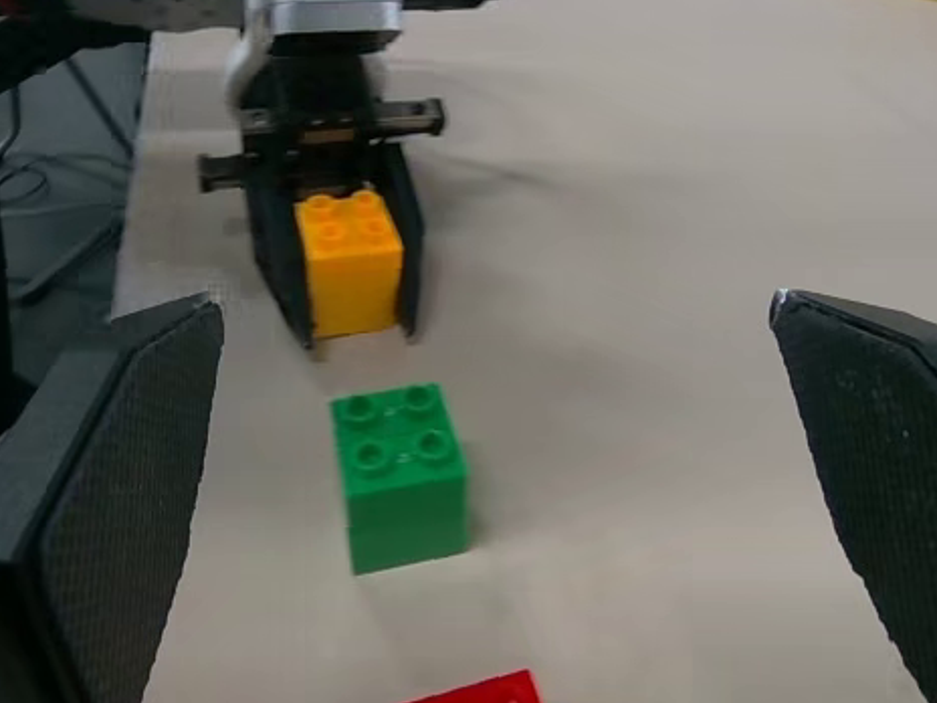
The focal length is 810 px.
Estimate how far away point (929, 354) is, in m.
0.07
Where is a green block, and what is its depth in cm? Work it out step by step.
Pixel: (396, 439)
Edges: (392, 391), (410, 523)
Size in pixels = √((410 - 392)² + (523 - 391)²) = 133 px
Actual size ≈ 3.3 cm
Depth = focal length · actual size / size in pixels = 810 · 3.3 / 133 = 20.1 cm
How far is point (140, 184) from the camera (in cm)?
35.2
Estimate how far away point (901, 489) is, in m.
0.08
